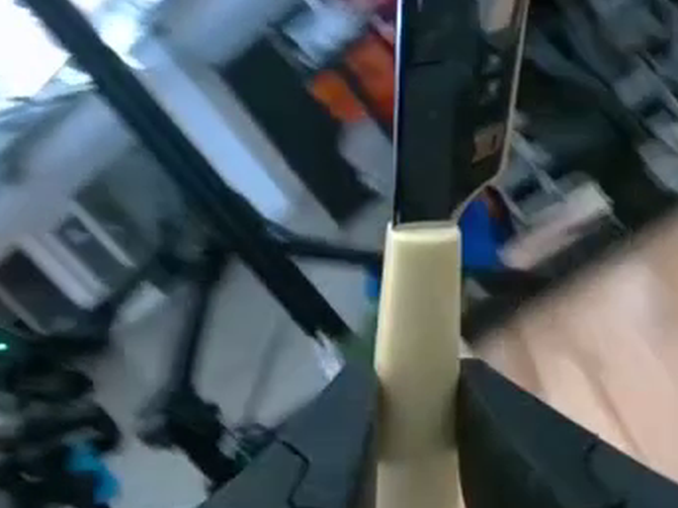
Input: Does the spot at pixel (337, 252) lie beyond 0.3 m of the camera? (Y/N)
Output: Y
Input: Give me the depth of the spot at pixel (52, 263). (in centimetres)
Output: 445.6 cm
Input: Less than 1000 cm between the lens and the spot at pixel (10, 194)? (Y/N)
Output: Y
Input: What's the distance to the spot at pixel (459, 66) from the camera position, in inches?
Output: 3.5 in
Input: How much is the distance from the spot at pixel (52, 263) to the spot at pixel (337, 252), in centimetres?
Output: 425.2 cm
